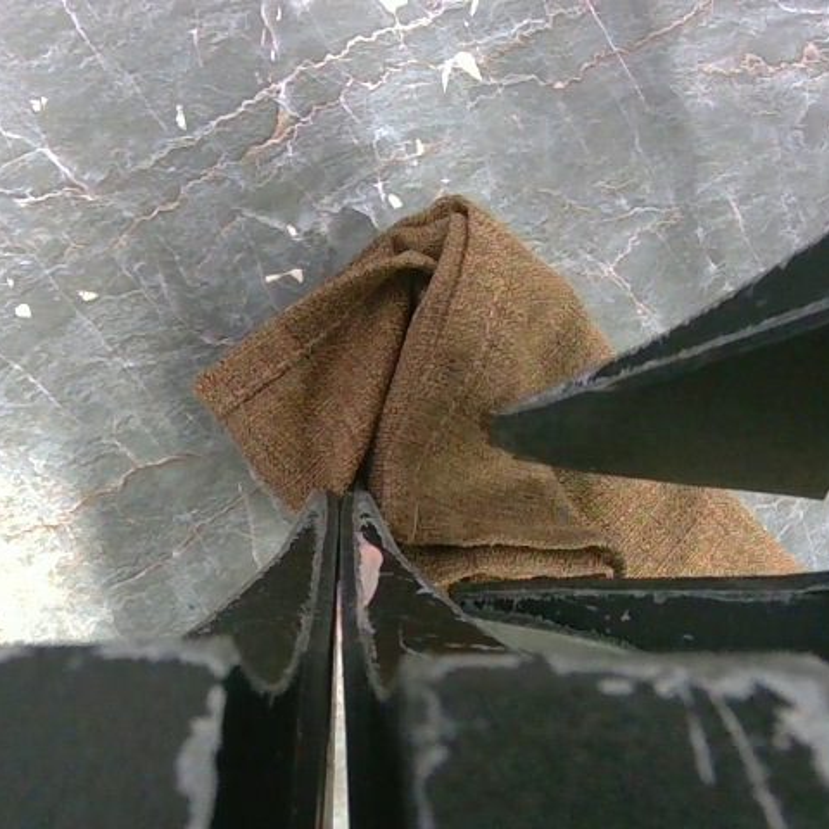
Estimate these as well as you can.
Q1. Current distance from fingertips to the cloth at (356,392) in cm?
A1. 2.4 centimeters

